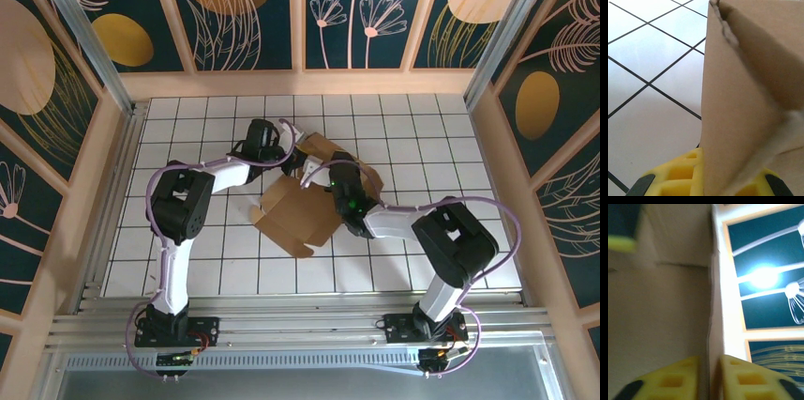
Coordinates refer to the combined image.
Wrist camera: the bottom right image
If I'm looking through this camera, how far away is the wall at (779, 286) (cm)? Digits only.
42.1
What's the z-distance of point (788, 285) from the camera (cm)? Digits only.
41.5
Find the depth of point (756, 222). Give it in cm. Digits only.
37.3
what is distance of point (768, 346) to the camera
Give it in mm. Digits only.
511
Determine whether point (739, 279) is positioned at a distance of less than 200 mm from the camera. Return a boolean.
False
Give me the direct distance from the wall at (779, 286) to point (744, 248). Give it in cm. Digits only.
13.4
